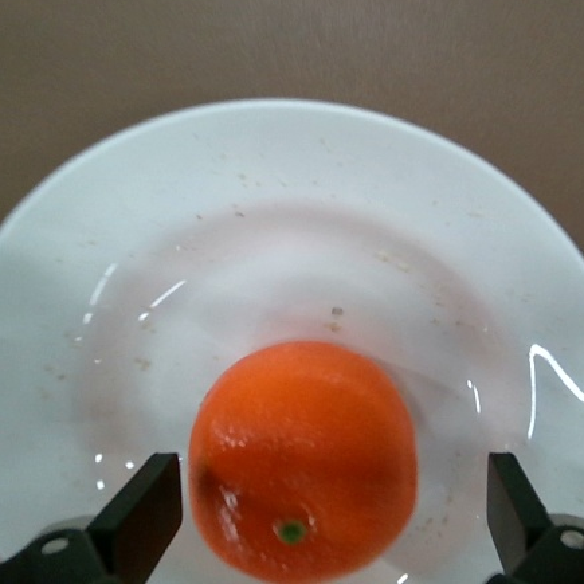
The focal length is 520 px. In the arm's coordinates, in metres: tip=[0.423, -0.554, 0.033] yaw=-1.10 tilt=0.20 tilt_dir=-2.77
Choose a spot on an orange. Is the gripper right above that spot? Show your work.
Orange: at (304, 457)
Spot straight below the gripper: (335, 464)
Error right in the image ≈ -0.008 m
Error up in the image ≈ 0.014 m
Image right, in the arm's axes = (cos(yaw), sin(yaw)) = (cos(-1.10), sin(-1.10)) = (0.454, -0.891)
Image up, in the arm's axes = (-sin(yaw), cos(yaw)) = (0.891, 0.454)
Move = error right × image right + error up × image up = -0.008 × (0.454, -0.891) + 0.014 × (0.891, 0.454) = (0.009, 0.013) m
New position = tip + move = (0.423, -0.554) + (0.009, 0.013) = (0.432, -0.541) m
Distance to move = √(0.009² + 0.013²) = 0.016 m
Lined up (within 0.02 m)? 0.016 < 0.02, so yes
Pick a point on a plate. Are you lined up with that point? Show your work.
Plate: at (57, 289)
Spot straight below the gripper: (335, 464)
Error right in the image ≈ -0.092 m
Error up in the image ≈ 0.053 m
Image right, in the arm's axes = (cos(yaw), sin(yaw)) = (cos(-1.10), sin(-1.10)) = (0.454, -0.891)
Image up, in the arm's axes = (-sin(yaw), cos(yaw)) = (0.891, 0.454)
Move = error right × image right + error up × image up = -0.092 × (0.454, -0.891) + 0.053 × (0.891, 0.454) = (0.005, 0.106) m
New position = tip + move = (0.423, -0.554) + (0.005, 0.106) = (0.428, -0.448) m
Distance to move = √(0.005² + 0.106²) = 0.106 m
Lined up (within 0.02 m)? 0.106 ≥ 0.02, so no
